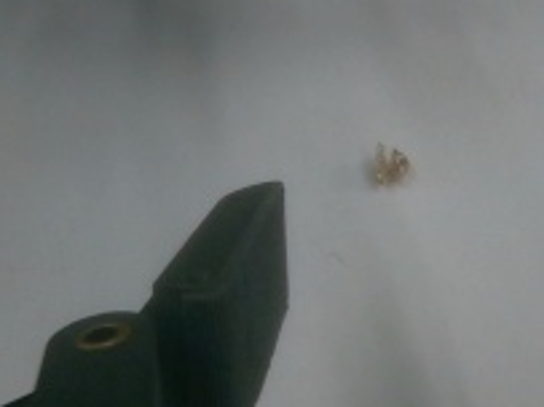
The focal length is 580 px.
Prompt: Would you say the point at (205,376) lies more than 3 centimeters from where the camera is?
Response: yes

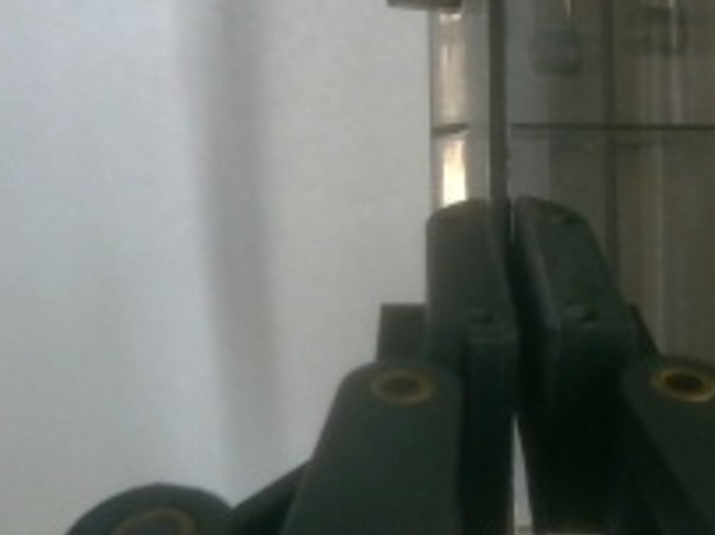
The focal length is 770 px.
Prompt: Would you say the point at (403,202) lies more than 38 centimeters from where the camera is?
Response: no

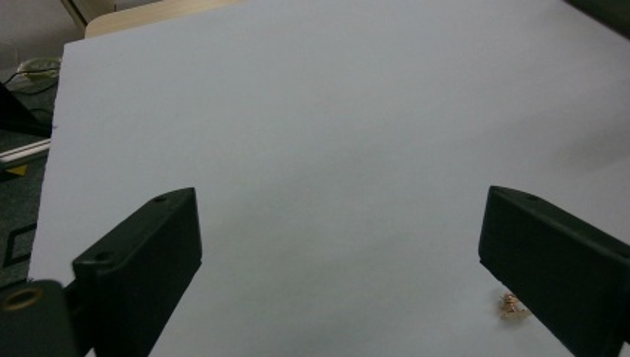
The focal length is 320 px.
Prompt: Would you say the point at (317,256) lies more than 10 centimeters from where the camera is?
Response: yes

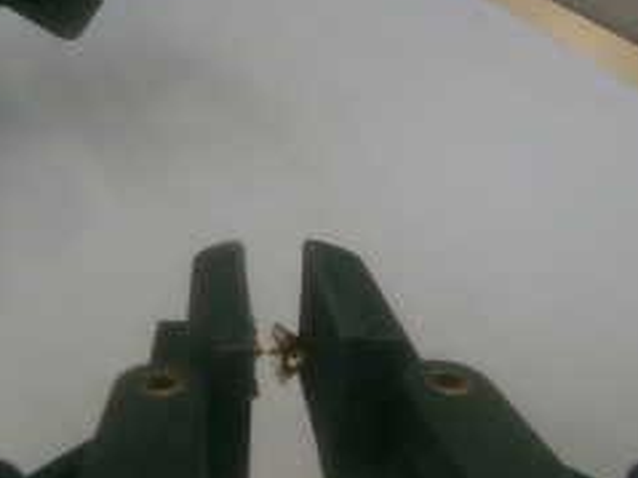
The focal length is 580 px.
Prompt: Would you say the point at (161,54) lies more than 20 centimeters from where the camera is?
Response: yes

